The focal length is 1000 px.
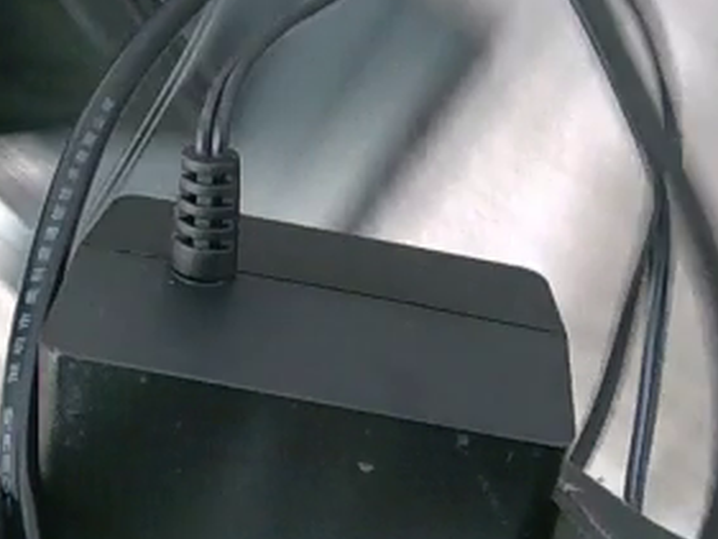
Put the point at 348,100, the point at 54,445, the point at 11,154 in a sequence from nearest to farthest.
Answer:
the point at 54,445 → the point at 348,100 → the point at 11,154

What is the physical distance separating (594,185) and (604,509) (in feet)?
0.55

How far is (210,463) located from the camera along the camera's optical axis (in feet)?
0.35

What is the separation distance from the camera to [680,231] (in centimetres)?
25.8

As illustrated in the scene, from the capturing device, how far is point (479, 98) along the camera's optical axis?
281mm

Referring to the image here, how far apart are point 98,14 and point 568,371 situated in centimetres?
16.0

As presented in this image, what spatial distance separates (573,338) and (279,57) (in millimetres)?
123

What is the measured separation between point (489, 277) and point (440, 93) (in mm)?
164

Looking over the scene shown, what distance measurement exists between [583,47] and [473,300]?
16.0cm

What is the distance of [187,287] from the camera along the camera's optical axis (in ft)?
0.38

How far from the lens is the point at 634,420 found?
26.7cm

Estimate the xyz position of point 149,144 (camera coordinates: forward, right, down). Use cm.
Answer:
(28.9, -6.1, -3.6)

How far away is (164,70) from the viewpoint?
275 millimetres

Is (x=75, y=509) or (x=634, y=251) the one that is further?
(x=634, y=251)

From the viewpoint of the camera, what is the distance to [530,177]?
0.904 feet

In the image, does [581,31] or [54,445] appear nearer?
[54,445]

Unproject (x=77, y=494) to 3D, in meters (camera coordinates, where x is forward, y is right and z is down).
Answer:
(0.111, -0.032, 0.026)

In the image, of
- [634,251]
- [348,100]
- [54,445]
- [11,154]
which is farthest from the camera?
[11,154]

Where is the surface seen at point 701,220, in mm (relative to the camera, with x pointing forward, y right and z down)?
(255, 85, -12)

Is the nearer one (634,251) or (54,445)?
(54,445)

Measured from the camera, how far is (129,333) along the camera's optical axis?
108 mm

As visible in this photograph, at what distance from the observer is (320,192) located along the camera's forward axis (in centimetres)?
30.7

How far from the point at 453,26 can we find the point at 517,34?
1.9 centimetres
